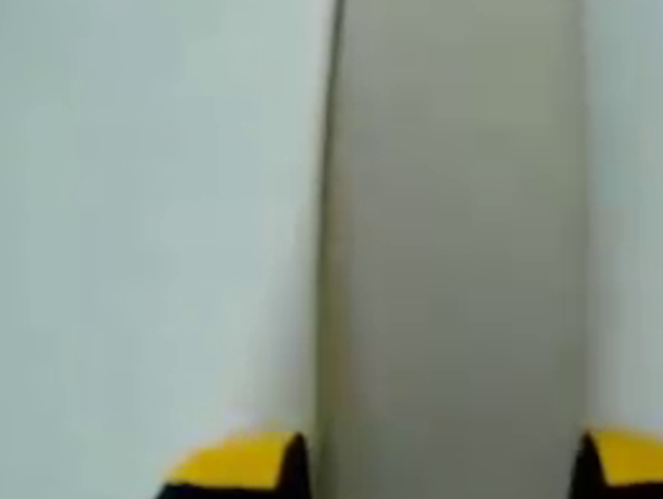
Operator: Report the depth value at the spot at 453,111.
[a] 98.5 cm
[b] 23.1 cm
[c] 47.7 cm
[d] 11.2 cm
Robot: d
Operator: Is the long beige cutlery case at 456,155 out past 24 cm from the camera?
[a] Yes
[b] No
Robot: b
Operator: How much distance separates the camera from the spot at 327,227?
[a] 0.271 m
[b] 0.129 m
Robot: b
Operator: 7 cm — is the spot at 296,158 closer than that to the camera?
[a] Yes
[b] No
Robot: b
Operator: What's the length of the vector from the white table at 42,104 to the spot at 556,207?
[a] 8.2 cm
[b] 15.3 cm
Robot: b
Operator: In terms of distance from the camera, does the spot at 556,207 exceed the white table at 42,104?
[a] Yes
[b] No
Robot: b
